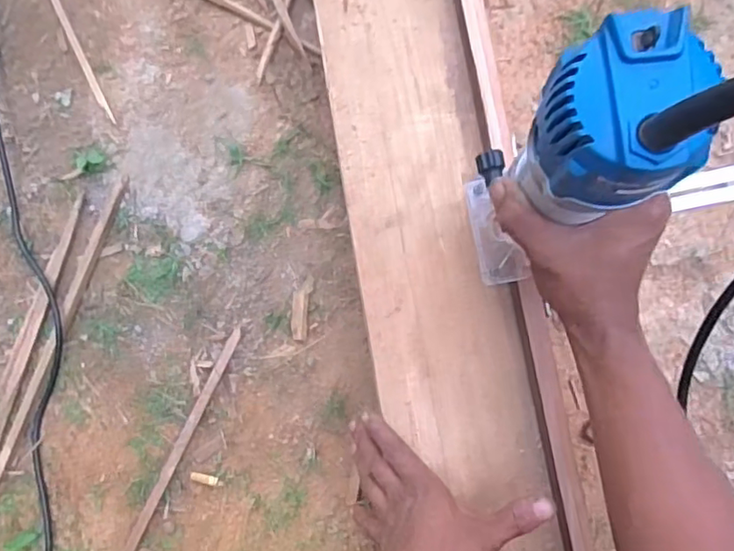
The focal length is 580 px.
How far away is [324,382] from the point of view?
1.948ft

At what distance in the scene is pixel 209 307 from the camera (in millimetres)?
611

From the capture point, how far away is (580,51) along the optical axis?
0.950ft

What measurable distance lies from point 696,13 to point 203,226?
54.1 cm

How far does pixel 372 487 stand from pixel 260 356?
190 mm

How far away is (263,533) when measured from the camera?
0.564m

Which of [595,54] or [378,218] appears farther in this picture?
[378,218]

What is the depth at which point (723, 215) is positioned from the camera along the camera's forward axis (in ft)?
1.951

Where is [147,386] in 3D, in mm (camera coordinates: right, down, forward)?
(-236, 120, 601)

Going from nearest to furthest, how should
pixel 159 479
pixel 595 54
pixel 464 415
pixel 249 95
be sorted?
pixel 595 54 → pixel 464 415 → pixel 159 479 → pixel 249 95

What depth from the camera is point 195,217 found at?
62.6 centimetres

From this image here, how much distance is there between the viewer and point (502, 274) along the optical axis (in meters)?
0.493

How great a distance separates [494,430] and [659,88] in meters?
0.315

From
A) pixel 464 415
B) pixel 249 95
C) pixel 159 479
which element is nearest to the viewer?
pixel 464 415

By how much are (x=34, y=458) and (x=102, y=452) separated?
0.072m

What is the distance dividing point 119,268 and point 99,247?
3.4 cm

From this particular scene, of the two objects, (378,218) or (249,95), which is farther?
(249,95)

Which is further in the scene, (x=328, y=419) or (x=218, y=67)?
(x=218, y=67)

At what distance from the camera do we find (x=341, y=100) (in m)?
0.551

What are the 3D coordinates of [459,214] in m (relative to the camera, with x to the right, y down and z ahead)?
(0.081, -0.052, 0.530)

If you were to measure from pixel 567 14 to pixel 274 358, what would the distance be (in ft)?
1.528

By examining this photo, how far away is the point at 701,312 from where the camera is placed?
0.573 meters

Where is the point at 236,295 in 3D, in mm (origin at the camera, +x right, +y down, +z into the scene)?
(-141, 22, 612)
